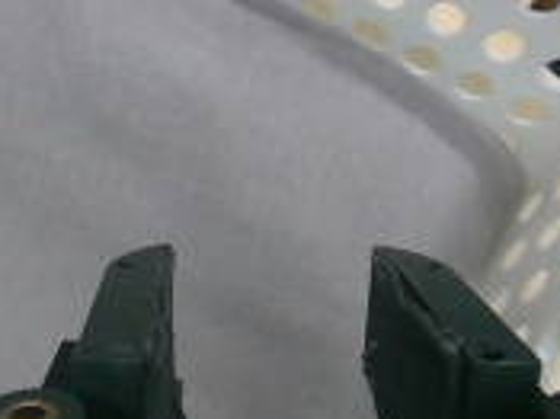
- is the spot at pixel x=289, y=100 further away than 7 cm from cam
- Yes.
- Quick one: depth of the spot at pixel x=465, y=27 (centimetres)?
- 17.0 cm.
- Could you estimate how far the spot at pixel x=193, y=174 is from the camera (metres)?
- 0.165 m.
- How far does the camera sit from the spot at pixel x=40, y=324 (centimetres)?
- 15.4 cm.
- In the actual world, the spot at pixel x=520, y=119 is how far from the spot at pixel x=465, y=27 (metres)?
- 0.031 m.
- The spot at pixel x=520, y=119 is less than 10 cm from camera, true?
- No.
